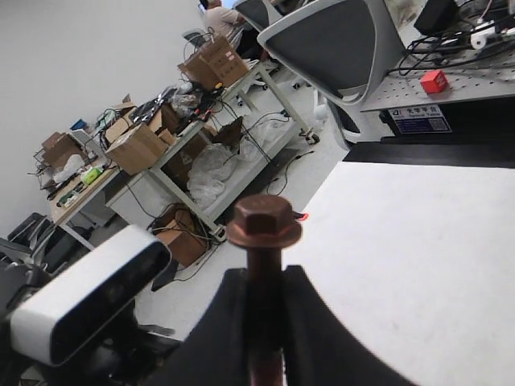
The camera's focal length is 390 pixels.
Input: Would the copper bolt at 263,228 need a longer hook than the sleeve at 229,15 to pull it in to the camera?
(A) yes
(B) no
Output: B
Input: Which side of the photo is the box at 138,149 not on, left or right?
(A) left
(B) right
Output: B
